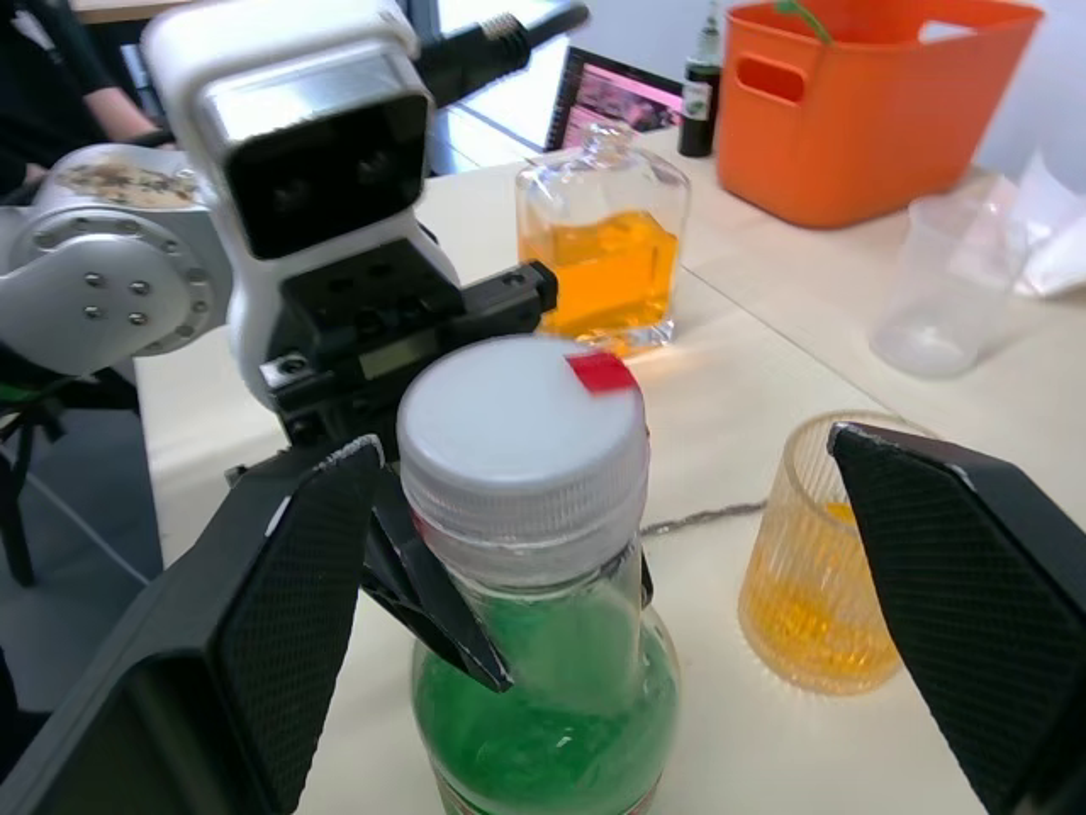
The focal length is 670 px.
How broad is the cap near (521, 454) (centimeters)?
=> About 3.3 cm across.
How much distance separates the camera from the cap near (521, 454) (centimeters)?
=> The camera is 8.2 cm from the cap near (521, 454).
